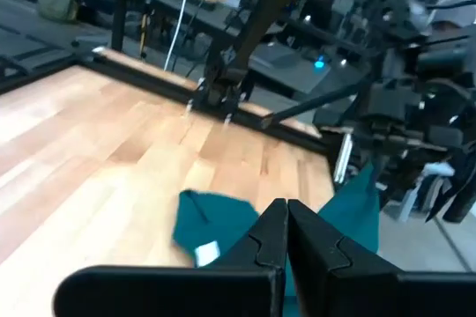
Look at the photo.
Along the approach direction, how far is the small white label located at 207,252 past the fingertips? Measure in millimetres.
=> 260 millimetres.
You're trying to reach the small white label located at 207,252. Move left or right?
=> Left.
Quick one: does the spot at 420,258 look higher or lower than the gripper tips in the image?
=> Lower.
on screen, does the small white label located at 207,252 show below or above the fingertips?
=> Below.
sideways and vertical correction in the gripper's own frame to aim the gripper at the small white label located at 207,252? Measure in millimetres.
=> Left: 87 millimetres and down: 219 millimetres.
